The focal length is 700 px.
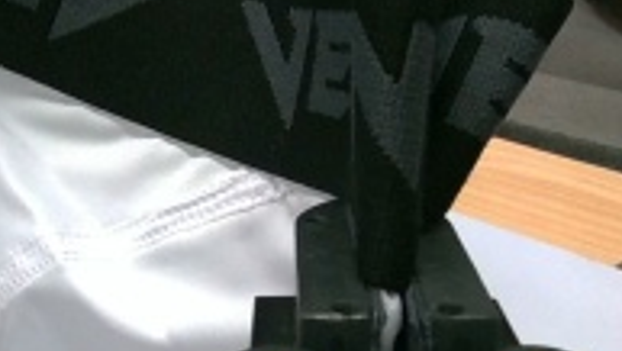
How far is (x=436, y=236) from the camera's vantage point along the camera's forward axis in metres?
0.10

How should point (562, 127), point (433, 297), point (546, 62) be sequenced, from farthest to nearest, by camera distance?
point (546, 62), point (562, 127), point (433, 297)

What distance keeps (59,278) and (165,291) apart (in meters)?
0.02

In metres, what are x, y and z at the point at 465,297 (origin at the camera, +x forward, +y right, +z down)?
(0.079, 0.018, 0.014)

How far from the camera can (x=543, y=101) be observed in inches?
58.62

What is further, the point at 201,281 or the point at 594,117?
the point at 594,117

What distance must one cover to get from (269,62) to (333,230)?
0.091 ft

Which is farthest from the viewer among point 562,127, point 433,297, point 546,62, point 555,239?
point 546,62

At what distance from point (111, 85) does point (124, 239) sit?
26mm

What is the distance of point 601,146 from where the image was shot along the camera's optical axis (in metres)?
1.36

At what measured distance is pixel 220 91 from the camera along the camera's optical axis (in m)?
0.11

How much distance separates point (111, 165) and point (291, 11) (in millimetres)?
39

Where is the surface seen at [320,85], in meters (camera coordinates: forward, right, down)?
(0.103, 0.001, -0.013)

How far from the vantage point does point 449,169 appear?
0.10 meters

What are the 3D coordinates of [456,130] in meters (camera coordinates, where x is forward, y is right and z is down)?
(0.093, 0.019, -0.006)

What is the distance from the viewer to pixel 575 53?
5.319 ft

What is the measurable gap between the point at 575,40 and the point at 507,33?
1718 millimetres

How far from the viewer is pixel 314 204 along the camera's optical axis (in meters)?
0.11

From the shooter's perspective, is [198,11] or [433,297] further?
[198,11]

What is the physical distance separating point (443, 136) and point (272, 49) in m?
0.03

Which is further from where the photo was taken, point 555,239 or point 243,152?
point 555,239

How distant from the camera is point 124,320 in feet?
0.34

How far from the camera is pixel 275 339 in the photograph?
0.08 meters
